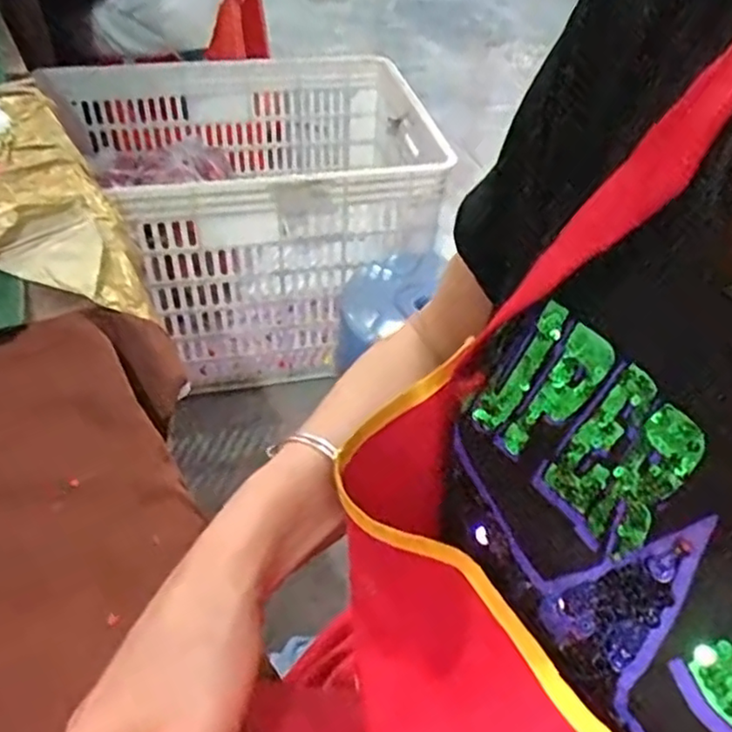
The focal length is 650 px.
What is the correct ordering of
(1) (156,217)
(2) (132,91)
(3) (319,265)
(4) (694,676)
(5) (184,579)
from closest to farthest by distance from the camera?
1. (4) (694,676)
2. (5) (184,579)
3. (1) (156,217)
4. (3) (319,265)
5. (2) (132,91)

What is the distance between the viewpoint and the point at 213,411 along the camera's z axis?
114.9cm

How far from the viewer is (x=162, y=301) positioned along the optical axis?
1018 mm

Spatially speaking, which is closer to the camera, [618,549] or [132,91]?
[618,549]

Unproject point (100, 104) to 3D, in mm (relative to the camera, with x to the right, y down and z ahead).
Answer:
(-498, -492, 1227)

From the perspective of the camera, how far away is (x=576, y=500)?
18.5 cm

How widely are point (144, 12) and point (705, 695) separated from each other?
1479mm

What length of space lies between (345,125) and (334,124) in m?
0.024

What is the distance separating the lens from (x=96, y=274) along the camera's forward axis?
22.17 inches

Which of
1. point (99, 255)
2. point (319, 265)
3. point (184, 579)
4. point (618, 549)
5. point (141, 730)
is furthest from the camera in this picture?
point (319, 265)

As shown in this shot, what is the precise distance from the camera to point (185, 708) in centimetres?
22.5

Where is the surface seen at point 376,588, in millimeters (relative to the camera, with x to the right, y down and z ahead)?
(4, 82, 241)

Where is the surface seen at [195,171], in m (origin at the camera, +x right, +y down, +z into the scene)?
(-0.327, -0.374, 1.254)

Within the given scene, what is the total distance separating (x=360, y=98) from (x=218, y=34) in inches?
13.32

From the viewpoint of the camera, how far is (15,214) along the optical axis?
0.570 meters

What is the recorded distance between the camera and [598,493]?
179mm

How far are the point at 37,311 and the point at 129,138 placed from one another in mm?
870

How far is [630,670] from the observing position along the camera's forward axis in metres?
0.160

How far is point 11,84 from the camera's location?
2.605ft

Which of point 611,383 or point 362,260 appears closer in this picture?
point 611,383

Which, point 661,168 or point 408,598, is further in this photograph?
point 408,598

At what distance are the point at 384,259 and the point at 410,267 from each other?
4.3 centimetres

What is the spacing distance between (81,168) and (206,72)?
661 mm
